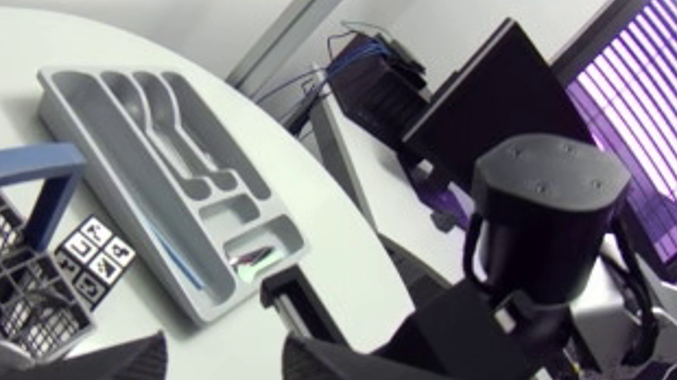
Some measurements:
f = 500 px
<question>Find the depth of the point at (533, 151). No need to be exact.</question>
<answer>About 20 centimetres</answer>
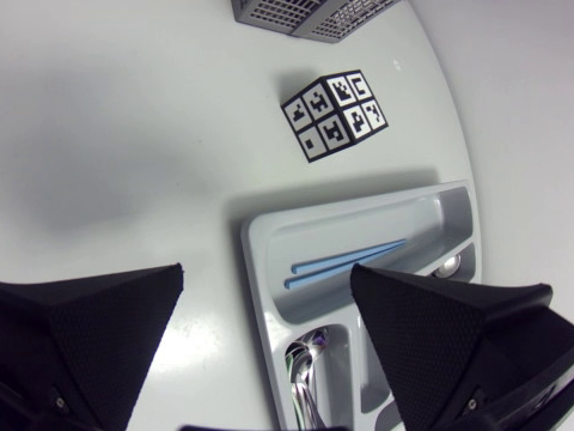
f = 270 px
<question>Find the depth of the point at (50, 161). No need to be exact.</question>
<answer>About 13 centimetres</answer>
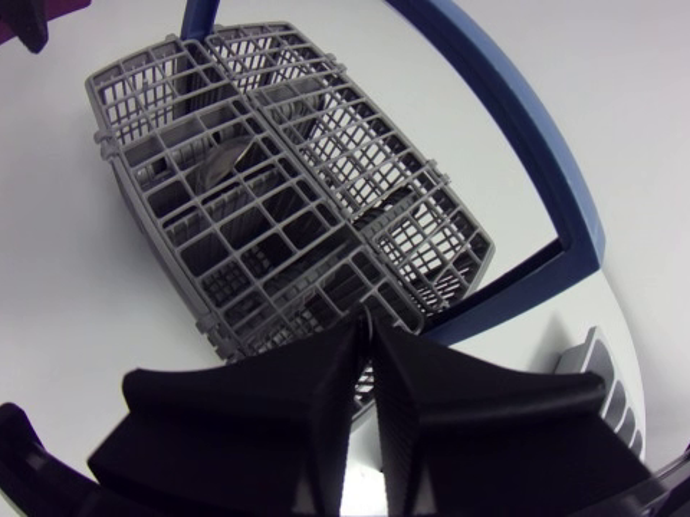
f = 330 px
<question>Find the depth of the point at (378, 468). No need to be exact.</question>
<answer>About 22 centimetres</answer>
